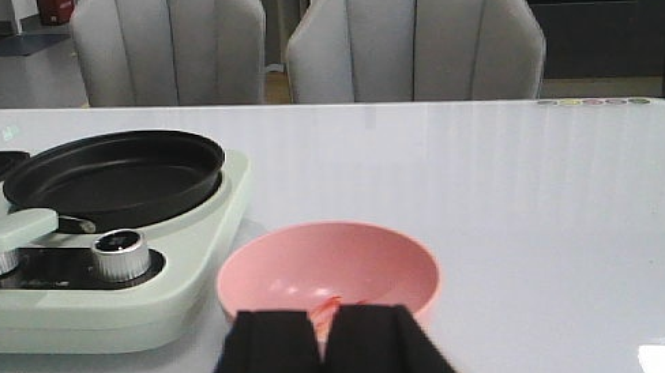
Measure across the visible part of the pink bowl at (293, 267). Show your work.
Real size ≈ 13.0 cm
Edge pixels: (221, 270), (439, 273)
Apparent size = √((439 - 221)² + (273 - 270)²) = 218 px
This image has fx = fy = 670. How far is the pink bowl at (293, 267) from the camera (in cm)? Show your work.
Depth = focal length · real size / apparent size = 670 · 13.0 / 218 = 40.0 cm
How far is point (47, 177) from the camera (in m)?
0.547
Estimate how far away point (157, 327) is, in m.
0.389
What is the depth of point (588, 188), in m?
0.630
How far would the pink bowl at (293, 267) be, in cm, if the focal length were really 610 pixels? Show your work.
Depth = focal length · real size / apparent size = 610 · 13.0 / 218 = 36.4 cm
